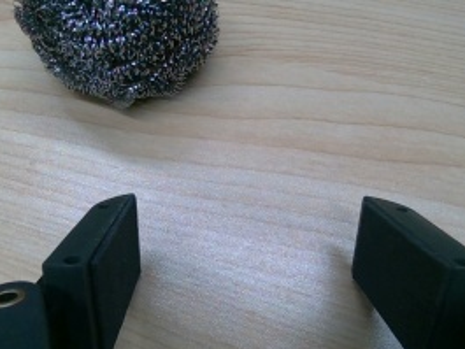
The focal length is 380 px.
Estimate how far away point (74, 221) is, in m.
0.12
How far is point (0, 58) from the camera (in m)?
0.15
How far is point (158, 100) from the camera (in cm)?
13.9
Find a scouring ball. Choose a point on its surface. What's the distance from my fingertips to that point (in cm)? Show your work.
Where the fingertips would meet: pixel (247, 232), depth ~ 11.2 cm
Scouring ball: pixel (123, 48), depth ~ 11.3 cm
Forward = object depth - fingertip depth = 11.3 - 11.2 = 0.1 cm
Right of the fingertips ~ -3.6 cm
Down from the fingertips ~ -5.5 cm
Total distance = sqrt(forward**2 + right**2 + down**2) = sqrt(0.1**2 + (-3.6)**2 + (-5.5)**2) = 6.6 cm
